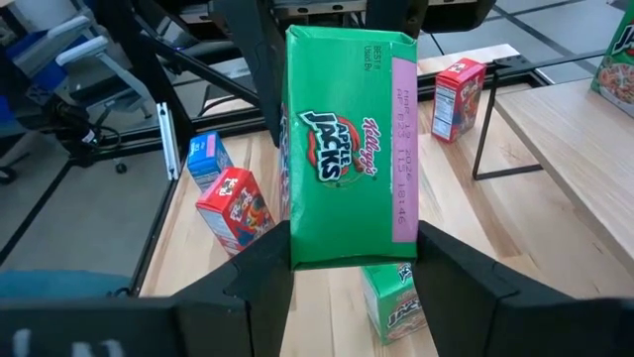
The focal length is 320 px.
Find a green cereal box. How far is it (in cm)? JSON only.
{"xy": [349, 150], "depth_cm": 8.8}
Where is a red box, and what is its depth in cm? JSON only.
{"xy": [461, 78], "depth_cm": 49.4}
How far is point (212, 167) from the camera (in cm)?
46.3
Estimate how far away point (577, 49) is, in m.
2.320
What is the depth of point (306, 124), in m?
0.087
